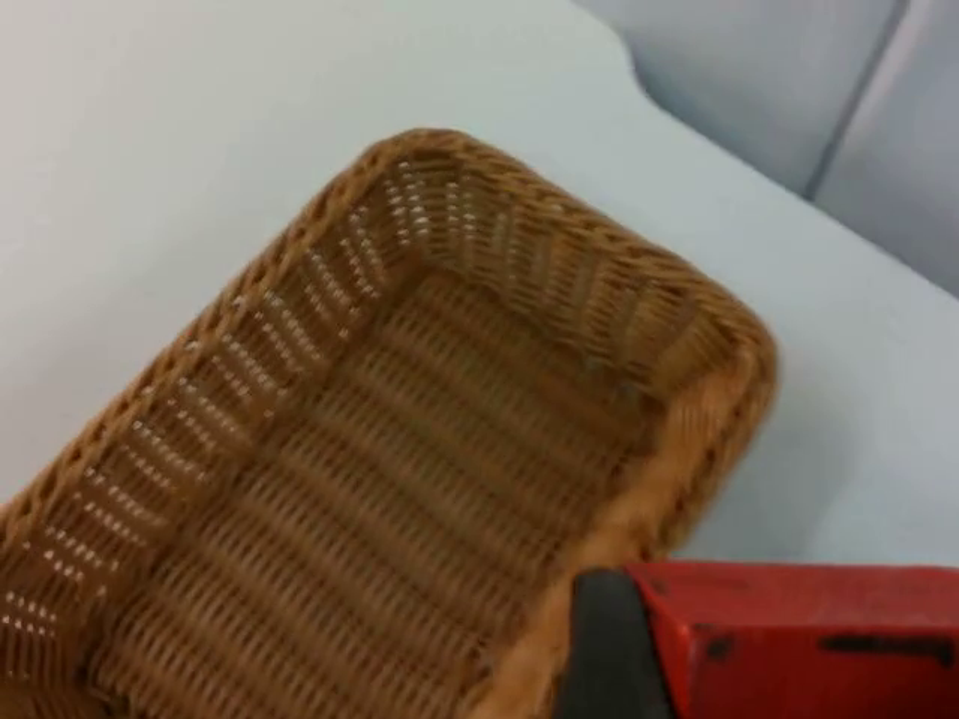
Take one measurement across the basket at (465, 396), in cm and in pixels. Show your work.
Real size ≈ 19.0 cm
Edges: (187, 328), (552, 686)
Apparent size = sqrt((552 - 187)^2 + (686 - 328)^2) = 511 px
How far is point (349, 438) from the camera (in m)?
0.390
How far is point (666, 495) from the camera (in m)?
0.325
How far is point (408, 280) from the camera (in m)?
0.420
